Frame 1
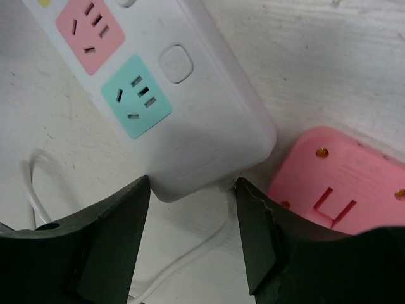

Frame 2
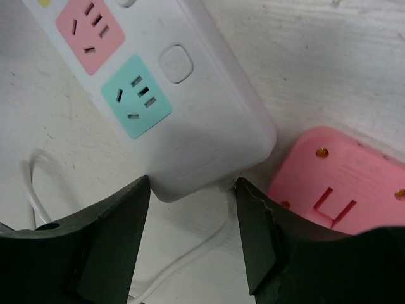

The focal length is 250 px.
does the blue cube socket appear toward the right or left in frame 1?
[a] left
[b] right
a
